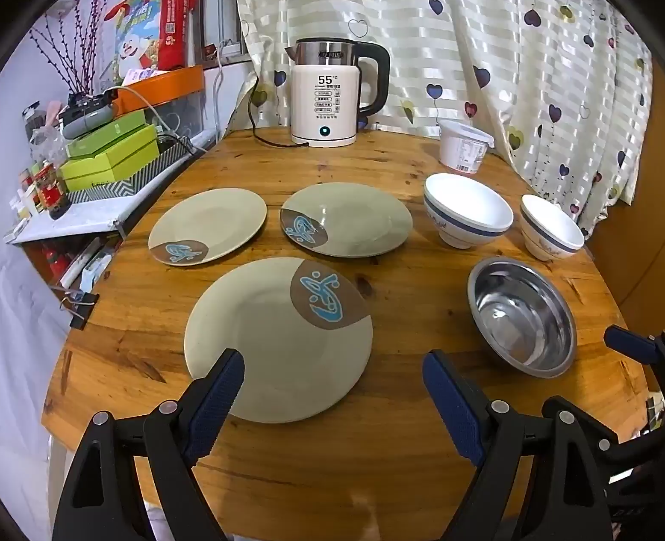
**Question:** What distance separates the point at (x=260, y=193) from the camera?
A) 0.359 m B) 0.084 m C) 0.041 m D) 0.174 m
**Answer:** A

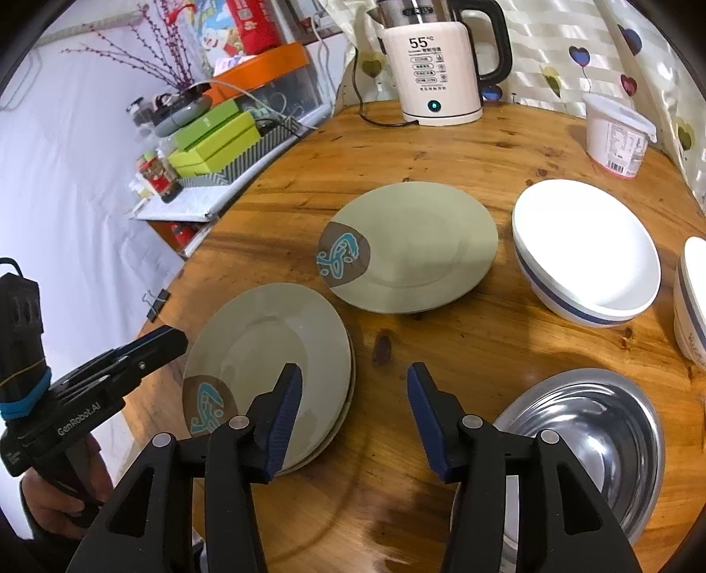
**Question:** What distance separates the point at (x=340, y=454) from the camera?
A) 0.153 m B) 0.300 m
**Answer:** A

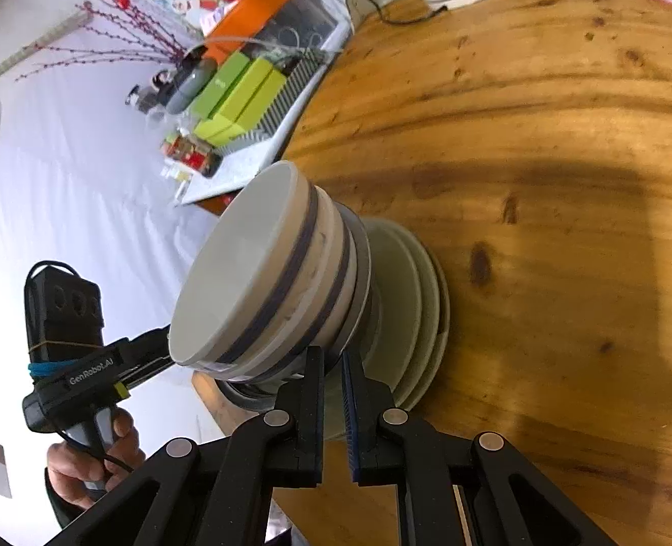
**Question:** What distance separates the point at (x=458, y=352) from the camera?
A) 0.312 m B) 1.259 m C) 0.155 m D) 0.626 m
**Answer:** C

